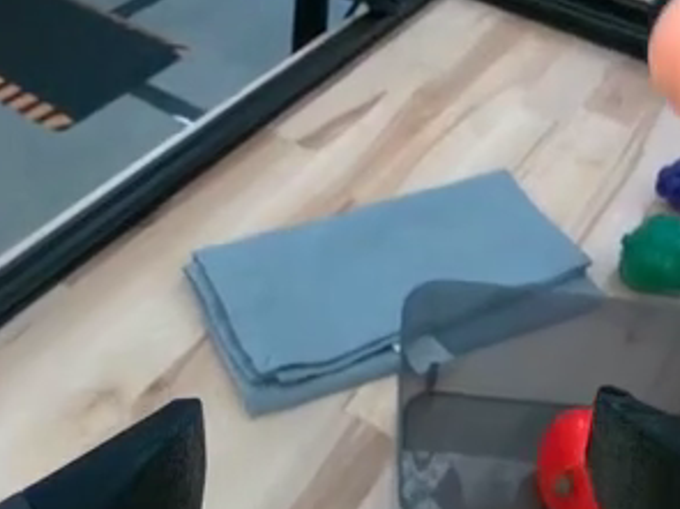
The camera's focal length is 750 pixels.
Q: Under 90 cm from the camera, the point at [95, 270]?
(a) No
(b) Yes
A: b
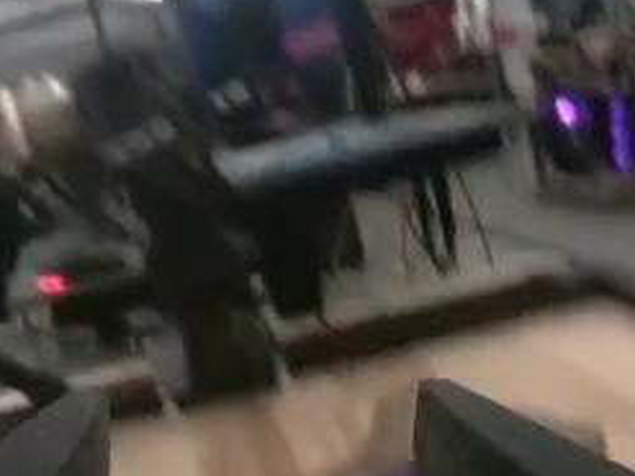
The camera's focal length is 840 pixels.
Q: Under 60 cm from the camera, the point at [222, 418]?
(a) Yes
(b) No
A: b
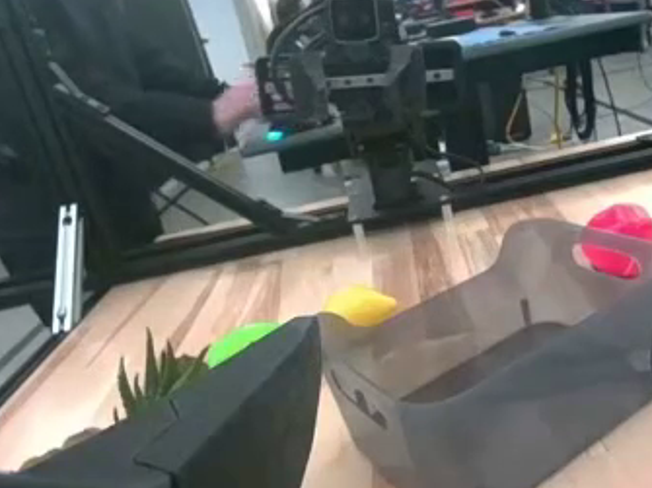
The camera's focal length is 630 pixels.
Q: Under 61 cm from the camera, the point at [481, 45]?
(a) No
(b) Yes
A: a
